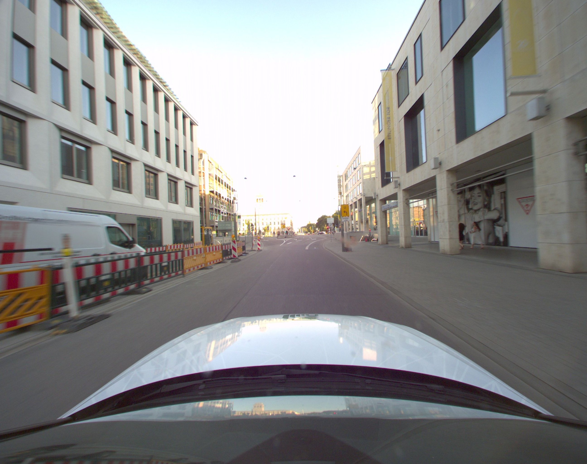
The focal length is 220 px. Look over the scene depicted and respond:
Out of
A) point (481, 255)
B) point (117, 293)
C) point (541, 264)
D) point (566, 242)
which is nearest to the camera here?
point (117, 293)

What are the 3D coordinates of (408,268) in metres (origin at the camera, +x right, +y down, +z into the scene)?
(4.14, 1.37, 8.17)

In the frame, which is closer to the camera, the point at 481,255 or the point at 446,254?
the point at 481,255

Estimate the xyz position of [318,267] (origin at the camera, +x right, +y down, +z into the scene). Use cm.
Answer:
(88, 155, 950)

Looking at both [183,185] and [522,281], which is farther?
[183,185]

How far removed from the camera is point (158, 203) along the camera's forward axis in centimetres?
1617

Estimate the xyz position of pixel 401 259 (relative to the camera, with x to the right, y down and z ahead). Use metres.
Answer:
(4.97, 1.34, 10.51)

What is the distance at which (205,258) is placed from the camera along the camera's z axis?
34.4 ft

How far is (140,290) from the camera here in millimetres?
6062

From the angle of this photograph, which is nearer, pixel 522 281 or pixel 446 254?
pixel 522 281

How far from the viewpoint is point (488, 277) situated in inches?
237

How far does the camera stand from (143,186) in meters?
14.7

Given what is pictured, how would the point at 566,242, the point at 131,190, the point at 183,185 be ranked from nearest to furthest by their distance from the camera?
the point at 566,242, the point at 131,190, the point at 183,185

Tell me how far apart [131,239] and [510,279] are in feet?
39.0

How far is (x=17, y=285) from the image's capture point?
11.9ft

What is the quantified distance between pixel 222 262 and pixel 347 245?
14.3 m

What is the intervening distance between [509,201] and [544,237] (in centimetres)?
597

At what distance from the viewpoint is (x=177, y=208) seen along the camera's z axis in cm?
1852

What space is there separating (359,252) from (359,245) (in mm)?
6216

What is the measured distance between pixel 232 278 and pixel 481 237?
45.4 ft

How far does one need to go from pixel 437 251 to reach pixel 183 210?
64.2 feet

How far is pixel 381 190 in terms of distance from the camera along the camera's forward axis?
67.4 ft

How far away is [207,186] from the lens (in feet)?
166
